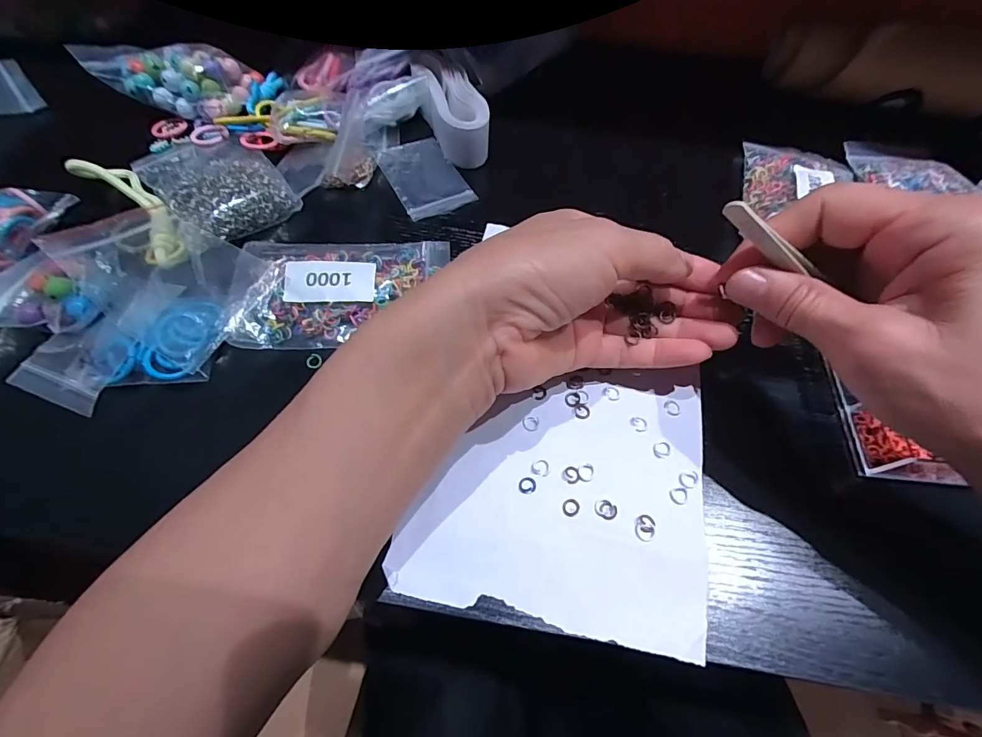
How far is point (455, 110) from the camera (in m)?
0.304
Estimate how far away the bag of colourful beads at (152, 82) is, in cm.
32.5
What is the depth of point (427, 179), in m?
0.305
